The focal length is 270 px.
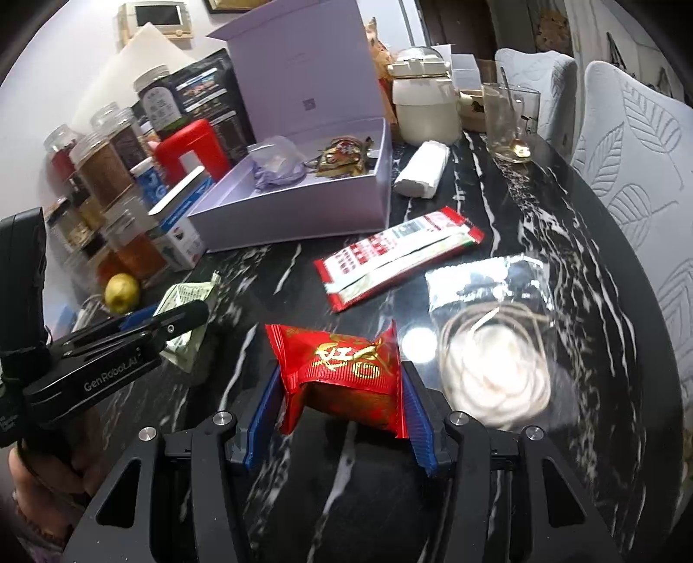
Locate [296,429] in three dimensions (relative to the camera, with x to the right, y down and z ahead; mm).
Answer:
(-26, 80, 144)

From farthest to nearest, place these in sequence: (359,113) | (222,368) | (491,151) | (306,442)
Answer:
(359,113) > (491,151) > (222,368) > (306,442)

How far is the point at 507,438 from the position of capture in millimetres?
65

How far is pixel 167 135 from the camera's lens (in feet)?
0.889

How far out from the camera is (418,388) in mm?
92

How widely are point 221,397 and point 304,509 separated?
9.9 cm

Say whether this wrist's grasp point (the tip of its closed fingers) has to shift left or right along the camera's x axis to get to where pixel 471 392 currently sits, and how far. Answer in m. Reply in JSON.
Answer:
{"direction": "right", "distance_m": 0.064}

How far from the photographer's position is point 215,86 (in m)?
0.318

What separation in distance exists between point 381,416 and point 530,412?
0.079 metres

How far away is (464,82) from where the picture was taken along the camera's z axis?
52.8 centimetres

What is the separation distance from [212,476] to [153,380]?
20.7 centimetres

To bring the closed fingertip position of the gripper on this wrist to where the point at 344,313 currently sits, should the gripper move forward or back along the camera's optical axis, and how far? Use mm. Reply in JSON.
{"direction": "forward", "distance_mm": 63}

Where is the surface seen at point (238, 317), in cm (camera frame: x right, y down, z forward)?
(-8.9, 1.9, 21.8)

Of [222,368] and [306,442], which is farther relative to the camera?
[222,368]

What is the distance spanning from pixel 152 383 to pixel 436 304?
253mm

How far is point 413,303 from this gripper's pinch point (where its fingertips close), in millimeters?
79

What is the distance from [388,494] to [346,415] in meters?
0.054

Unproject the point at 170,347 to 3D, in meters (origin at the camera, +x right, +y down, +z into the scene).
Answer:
(-0.119, 0.036, 0.156)

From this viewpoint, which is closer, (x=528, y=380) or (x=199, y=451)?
(x=199, y=451)

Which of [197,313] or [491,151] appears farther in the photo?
[491,151]

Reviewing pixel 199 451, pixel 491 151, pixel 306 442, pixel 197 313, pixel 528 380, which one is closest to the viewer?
pixel 199 451

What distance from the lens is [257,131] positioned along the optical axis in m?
0.379

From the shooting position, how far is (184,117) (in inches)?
10.64

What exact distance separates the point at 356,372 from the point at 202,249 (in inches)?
11.31

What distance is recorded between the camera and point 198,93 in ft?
1.027

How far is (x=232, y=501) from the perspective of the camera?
4.4 centimetres

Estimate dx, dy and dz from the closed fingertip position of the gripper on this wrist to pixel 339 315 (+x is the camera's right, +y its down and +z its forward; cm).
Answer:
(-0.2, -2.2, 6.3)
